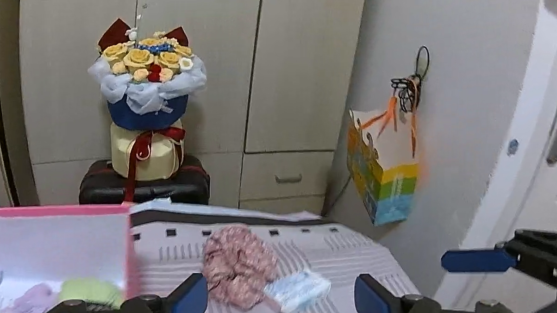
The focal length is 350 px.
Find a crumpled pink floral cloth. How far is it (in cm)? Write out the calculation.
Pixel: (239, 266)
Edge pixels: (217, 302), (255, 233)
Apparent size = sqrt((255 - 217)**2 + (302 - 233)**2) = 79 px
Real size ~ 9.3 cm
Depth = focal length * real size / apparent size = 350 * 9.3 / 79 = 41.2 cm
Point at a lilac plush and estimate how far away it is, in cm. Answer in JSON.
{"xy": [28, 299], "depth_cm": 27.4}
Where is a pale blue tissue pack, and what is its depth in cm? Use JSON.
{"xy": [298, 291], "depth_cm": 39.6}
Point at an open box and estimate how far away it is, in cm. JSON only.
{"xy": [42, 214], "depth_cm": 30.4}
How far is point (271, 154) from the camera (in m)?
1.178
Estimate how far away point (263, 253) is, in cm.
40.0
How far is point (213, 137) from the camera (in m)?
1.071
